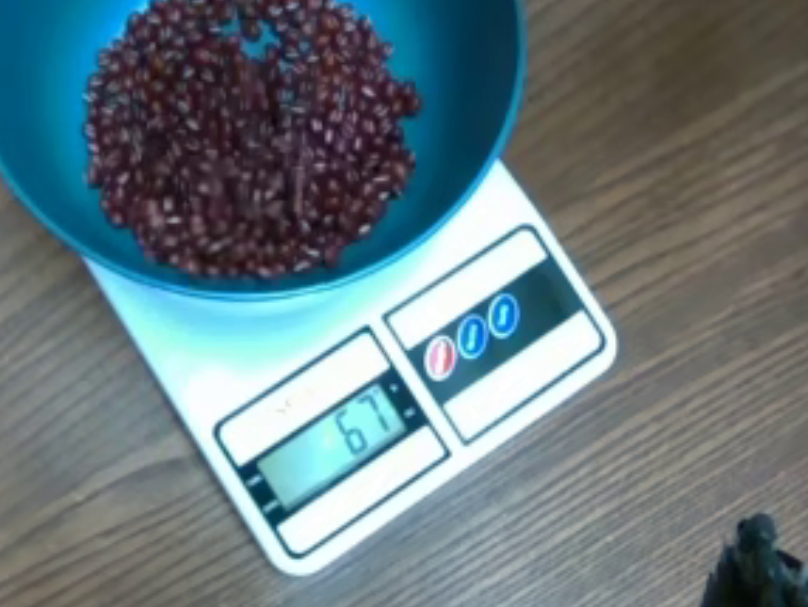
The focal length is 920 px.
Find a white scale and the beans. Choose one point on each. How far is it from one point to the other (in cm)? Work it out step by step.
White scale: pixel (524, 359), depth ≈ 33.8 cm
Beans: pixel (244, 131), depth ≈ 31.8 cm
Offset in the image plane ≈ 13.0 cm
Depth offset = 33.8 − 31.8 = 2.0 cm
Distance = √(offset in the image plane² + depth offset²) = √(13.0² + 2.0²) = 13.2 cm
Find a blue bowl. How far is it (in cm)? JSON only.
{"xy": [464, 18], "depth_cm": 30.5}
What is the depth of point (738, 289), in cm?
36.6
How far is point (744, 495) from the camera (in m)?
0.346
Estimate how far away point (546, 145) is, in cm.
37.8
